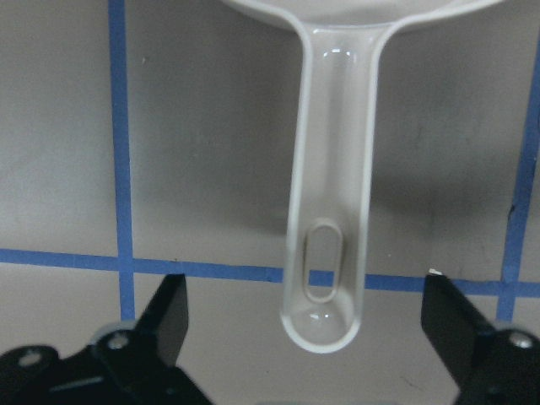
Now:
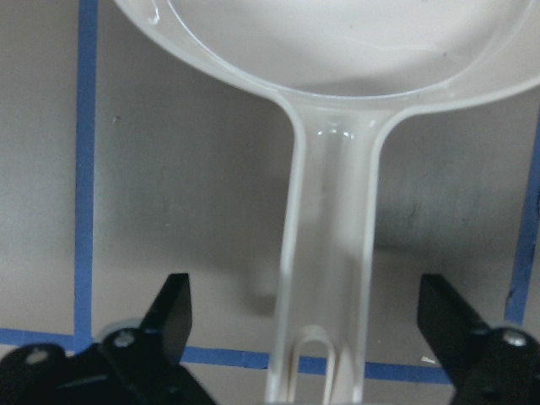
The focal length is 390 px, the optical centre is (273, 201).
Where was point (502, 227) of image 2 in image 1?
[504, 146]
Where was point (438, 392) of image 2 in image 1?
hidden
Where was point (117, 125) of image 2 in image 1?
[146, 66]
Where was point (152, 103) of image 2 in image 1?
[176, 44]
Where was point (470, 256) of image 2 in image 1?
[473, 174]
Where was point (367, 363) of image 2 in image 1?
[378, 275]
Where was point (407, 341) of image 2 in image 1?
[414, 254]
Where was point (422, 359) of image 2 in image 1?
[429, 270]
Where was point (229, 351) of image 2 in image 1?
[253, 266]
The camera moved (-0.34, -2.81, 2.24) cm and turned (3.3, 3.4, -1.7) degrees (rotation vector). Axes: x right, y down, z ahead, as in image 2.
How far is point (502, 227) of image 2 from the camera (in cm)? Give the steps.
In image 1: (504, 146)
Lens distortion: small
Corrected for the turn = (504, 146) rotated by (-3.3, -3.4, 1.7) degrees = (474, 176)
Shift in y = 176 - 227 = -51 px
Pixels from centre = 176 - 201 = -25 px
Depth = (focal length * move down - pixels from centre * move ahead) / shift = (390 * (-2.81) - (-25) * 2.24) / (-51) = (-1095.9 - (-56)) / (-51) = -1039.9 / (-51) = 20.4 cm
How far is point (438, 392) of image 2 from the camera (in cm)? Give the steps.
In image 1: hidden, so can't triangulate
Depth: about 20.9 cm
